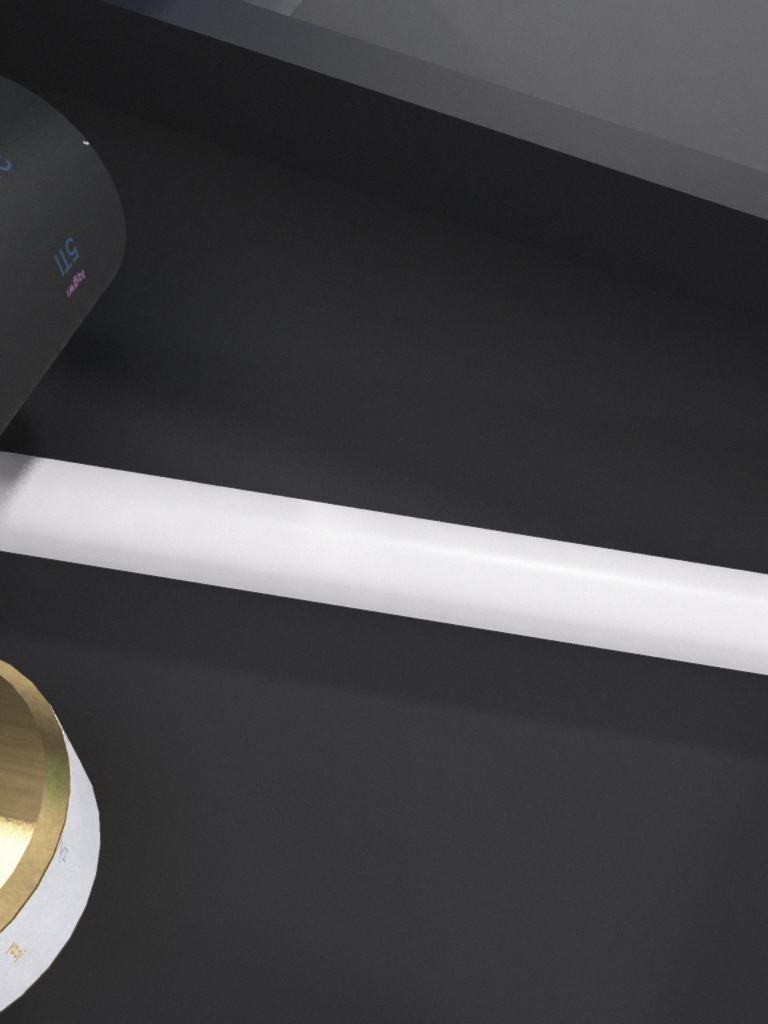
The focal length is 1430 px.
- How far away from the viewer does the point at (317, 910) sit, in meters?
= 0.365
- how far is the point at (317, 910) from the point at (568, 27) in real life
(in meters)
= 0.246
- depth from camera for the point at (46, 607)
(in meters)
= 0.373
